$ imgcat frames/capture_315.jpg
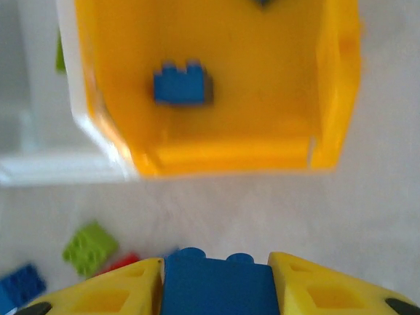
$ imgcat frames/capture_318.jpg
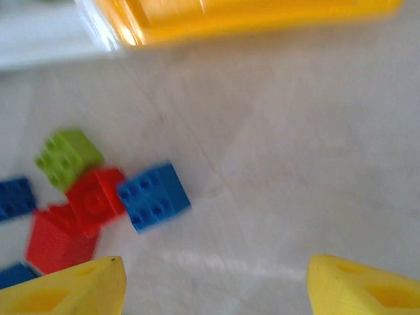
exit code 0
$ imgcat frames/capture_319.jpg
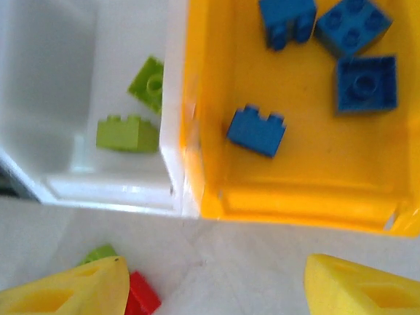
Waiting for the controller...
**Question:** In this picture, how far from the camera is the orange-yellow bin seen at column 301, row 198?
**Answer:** Around 151 mm

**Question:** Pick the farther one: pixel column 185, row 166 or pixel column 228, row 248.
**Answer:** Pixel column 228, row 248

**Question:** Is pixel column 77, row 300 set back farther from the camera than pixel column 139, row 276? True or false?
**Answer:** False

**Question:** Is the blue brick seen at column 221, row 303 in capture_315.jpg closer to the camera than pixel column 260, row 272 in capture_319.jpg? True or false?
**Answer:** True

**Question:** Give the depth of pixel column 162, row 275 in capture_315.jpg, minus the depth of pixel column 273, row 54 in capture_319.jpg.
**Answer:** -117 mm

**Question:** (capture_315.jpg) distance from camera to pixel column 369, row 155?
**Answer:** Around 182 mm

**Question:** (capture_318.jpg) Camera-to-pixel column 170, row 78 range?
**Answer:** Around 170 mm

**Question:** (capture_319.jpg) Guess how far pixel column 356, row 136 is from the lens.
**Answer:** Around 185 mm

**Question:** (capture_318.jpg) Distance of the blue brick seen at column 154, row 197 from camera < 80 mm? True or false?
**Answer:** False

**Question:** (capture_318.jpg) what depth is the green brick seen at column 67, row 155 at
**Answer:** Around 182 mm

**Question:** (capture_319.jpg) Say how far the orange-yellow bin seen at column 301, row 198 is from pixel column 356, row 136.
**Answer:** Around 68 mm

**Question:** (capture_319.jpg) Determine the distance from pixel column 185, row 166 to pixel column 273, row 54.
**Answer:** Around 112 mm

